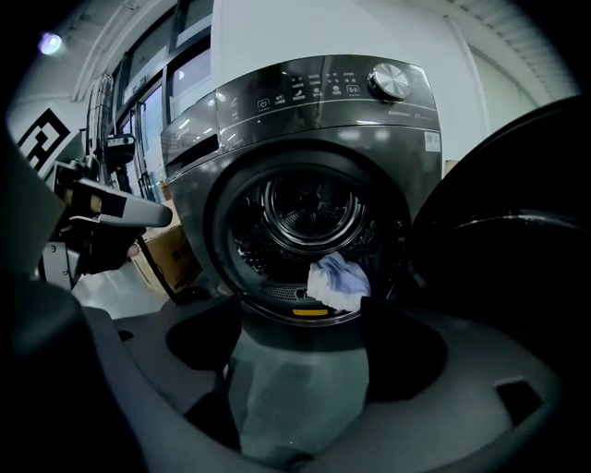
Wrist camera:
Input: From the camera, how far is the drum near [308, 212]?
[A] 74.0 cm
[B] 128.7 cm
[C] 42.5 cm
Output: A
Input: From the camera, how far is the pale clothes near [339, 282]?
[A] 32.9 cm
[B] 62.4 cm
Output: A
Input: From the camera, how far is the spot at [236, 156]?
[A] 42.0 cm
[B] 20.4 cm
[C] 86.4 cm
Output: B
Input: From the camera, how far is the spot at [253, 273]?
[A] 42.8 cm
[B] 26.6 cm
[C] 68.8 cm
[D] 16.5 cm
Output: A
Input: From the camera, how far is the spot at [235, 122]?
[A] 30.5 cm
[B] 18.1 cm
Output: B
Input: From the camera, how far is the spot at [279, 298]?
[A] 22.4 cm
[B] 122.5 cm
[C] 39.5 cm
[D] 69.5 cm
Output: C
